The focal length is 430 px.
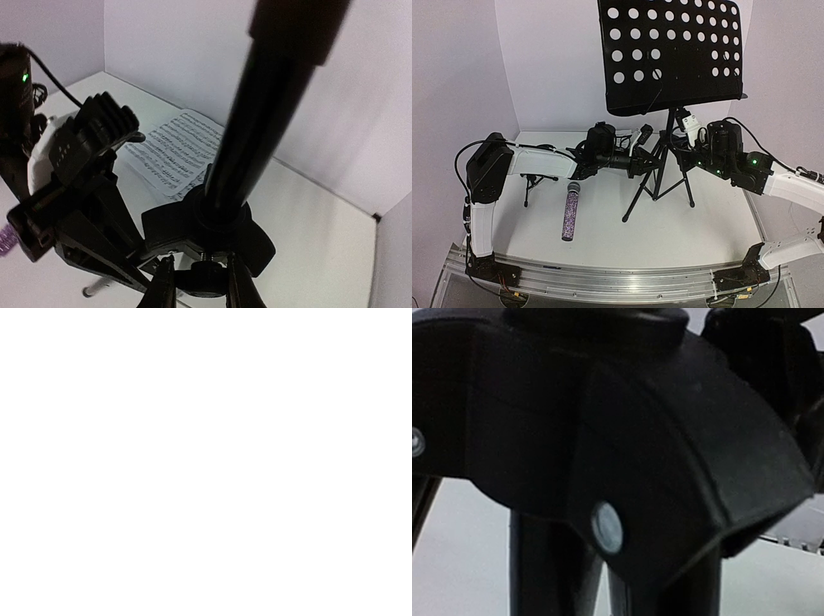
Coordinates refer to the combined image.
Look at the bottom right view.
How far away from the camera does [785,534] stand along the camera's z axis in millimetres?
572

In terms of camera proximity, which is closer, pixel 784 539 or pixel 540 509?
pixel 540 509

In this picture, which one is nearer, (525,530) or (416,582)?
(525,530)

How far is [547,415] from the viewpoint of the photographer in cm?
5.6

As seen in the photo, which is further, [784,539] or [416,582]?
[784,539]

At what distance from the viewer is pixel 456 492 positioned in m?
0.517

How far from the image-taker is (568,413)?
56mm

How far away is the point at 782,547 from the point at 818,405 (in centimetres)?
51.1

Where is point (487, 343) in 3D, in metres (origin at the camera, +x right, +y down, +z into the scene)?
(-0.019, -0.017, 0.057)

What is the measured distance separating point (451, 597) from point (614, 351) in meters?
0.382

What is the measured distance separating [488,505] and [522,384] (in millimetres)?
475

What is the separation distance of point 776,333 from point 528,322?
0.044 m

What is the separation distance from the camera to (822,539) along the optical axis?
1.862 feet

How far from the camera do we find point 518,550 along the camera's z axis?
7.0 centimetres

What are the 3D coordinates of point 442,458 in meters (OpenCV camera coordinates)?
(-0.028, -0.001, 0.066)

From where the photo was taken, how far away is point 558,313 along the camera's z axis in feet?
0.177

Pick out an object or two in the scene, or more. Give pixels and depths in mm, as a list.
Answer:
- tripod hub [583, 441]: 56 mm

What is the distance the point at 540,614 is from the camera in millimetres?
73
